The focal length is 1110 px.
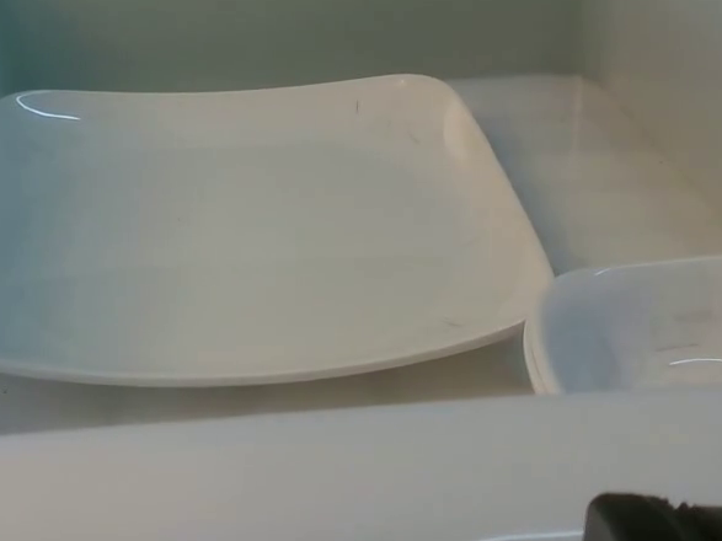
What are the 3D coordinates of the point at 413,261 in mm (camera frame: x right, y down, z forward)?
(21, -4, 448)

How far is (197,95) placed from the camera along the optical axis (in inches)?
23.03

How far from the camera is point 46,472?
14.3 centimetres

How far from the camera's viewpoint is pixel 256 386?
0.380 meters

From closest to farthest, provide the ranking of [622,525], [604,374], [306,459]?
[622,525]
[306,459]
[604,374]

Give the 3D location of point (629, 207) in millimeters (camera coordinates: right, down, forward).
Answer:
(118, -28, 508)

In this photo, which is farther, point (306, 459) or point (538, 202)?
point (538, 202)

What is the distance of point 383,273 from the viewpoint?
44.0 centimetres

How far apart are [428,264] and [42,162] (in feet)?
0.642

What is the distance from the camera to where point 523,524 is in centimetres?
13.6

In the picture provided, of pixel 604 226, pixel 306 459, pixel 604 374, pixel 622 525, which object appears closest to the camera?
pixel 622 525

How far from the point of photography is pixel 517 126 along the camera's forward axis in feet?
1.903

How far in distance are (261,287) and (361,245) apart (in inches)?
2.00

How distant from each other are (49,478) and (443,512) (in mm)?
51

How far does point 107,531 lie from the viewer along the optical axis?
0.135 meters

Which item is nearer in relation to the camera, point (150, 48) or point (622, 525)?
point (622, 525)

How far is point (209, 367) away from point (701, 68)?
0.249m

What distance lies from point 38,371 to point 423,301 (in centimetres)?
14.6

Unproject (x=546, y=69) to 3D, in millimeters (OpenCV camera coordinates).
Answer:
(102, -111, 631)

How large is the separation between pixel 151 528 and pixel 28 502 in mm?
17

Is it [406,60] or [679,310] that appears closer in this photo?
[679,310]

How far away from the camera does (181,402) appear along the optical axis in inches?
14.67

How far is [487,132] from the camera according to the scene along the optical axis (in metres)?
0.572
